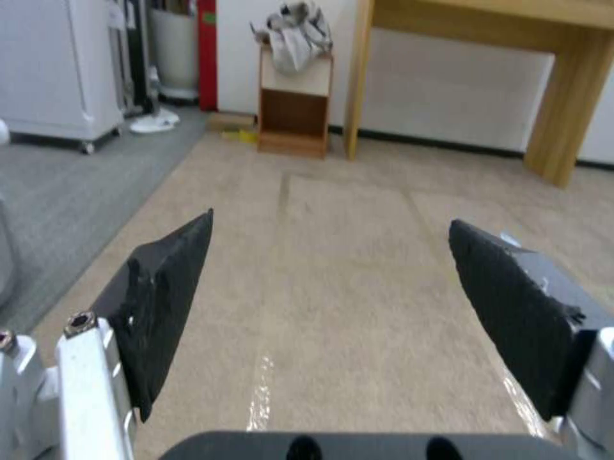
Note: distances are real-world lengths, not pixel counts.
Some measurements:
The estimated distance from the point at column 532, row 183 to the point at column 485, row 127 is 0.46 metres.
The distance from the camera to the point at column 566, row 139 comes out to 1.88 metres.
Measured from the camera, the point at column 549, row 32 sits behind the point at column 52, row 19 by 0.60 metres.
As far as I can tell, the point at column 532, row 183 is 1.93 metres from the camera.
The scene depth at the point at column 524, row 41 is 1.96 metres.
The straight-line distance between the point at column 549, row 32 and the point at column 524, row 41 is 0.13 metres.
